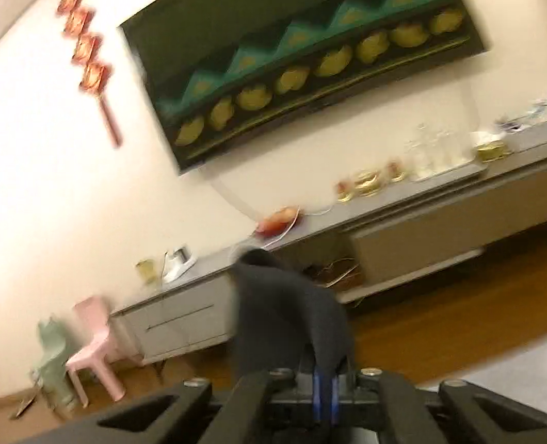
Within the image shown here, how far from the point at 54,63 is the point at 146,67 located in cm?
73.0

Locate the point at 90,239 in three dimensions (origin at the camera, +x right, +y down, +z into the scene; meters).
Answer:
(-1.054, 0.072, 2.022)

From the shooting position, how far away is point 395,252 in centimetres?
135.0

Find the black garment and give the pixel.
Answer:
[285, 318]

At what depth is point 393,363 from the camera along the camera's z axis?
116.1 cm

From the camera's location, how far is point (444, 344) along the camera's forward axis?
111.4 cm

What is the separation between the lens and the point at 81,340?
7.365 feet

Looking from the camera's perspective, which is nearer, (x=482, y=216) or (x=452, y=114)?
(x=482, y=216)

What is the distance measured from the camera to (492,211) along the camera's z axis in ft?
4.082

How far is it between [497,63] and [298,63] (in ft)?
2.938

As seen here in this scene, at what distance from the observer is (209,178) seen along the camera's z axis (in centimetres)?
179.7

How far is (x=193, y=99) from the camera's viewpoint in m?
1.604

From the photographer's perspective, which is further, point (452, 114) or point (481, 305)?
point (452, 114)

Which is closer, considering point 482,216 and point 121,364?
point 482,216

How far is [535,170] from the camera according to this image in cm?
117.2

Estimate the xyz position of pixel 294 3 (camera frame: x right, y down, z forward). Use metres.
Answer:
(0.059, -0.919, 1.421)

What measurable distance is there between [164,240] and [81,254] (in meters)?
0.596

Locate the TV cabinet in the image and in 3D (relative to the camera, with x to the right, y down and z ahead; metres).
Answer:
(424, 236), at (0.547, 0.048, 1.317)

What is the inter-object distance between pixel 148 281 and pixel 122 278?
0.784 ft
